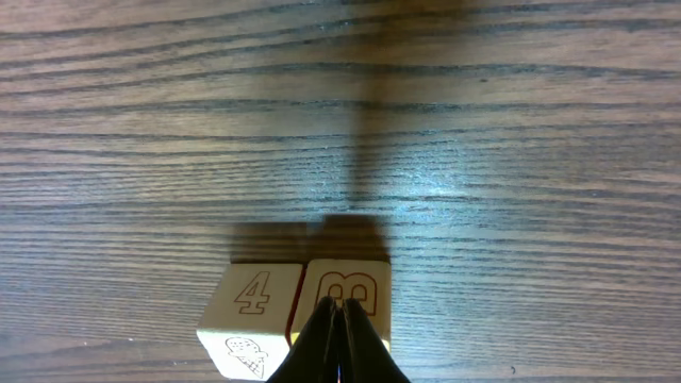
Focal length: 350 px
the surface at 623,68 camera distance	0.077 m
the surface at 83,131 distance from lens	0.107 m
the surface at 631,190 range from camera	0.094 m
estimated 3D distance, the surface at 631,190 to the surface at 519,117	0.040 m
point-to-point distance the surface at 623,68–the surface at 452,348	0.118 m
